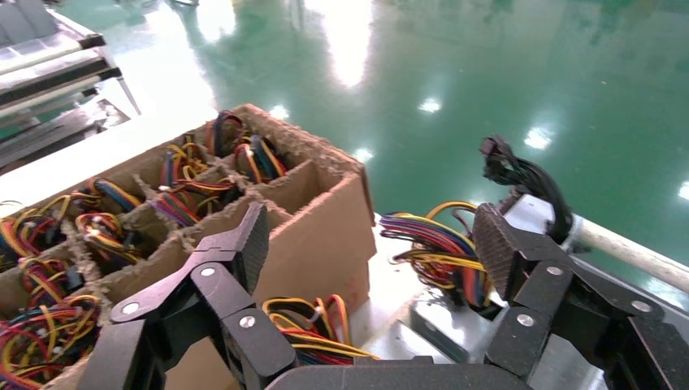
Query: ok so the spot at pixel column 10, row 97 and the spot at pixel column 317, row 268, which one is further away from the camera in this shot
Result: The spot at pixel column 10, row 97
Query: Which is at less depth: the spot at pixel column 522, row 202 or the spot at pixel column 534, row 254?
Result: The spot at pixel column 534, row 254
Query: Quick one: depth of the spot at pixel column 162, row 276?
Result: 0.380 meters
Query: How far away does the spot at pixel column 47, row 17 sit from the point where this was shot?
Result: 1.377 meters
